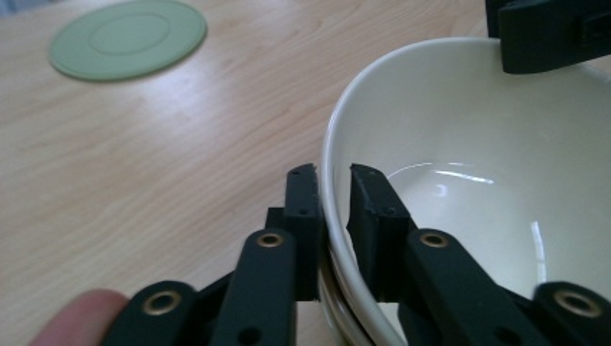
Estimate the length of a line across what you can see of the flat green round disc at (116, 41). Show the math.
Real size ≈ 15.5 cm
Opposite edges: (51, 51), (206, 28)
Apparent size = √((206 - 51)² + (51 - 28)²) = 157 px
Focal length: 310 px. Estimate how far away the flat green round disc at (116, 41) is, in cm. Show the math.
Depth = focal length × real size / apparent size = 310 × 15.5 / 157 = 30.6 cm
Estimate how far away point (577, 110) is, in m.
0.153
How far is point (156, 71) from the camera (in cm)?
29.8
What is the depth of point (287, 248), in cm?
6.7
